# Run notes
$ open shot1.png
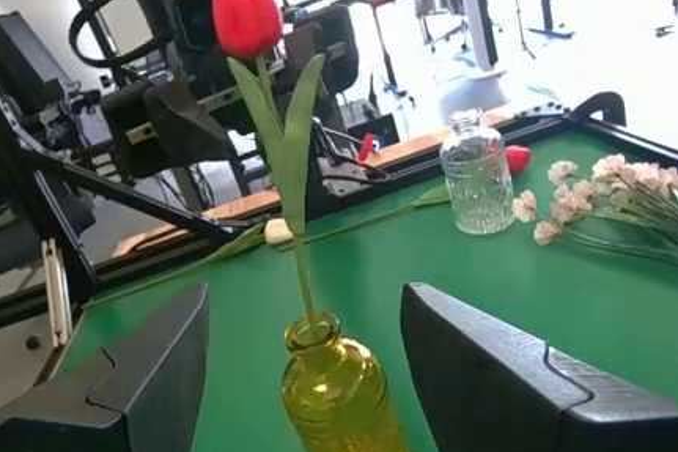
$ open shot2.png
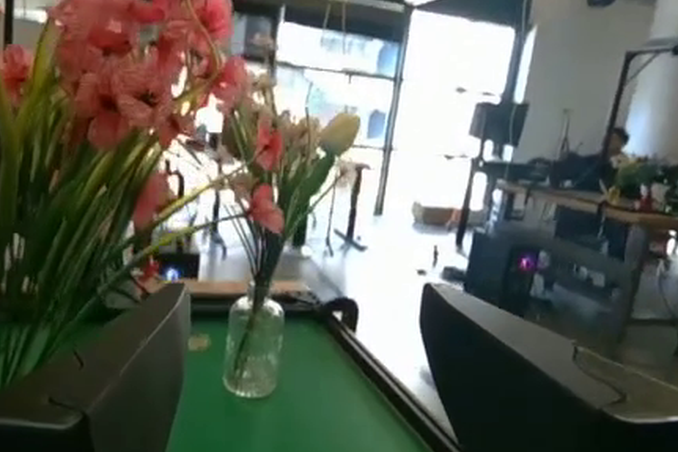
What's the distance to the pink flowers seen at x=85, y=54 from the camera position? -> about 22.2 cm
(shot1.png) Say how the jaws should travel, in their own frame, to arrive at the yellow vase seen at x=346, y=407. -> right: 3.2 cm, down: 14.1 cm and forward: 13.4 cm
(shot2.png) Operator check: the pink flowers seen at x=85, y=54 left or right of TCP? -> left
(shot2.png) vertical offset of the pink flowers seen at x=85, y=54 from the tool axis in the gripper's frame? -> up: 4.6 cm
